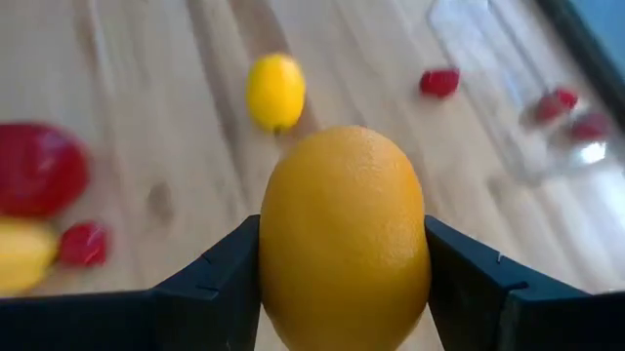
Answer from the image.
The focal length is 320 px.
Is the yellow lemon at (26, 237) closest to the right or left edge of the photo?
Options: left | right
left

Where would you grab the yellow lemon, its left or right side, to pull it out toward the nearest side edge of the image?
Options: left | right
left

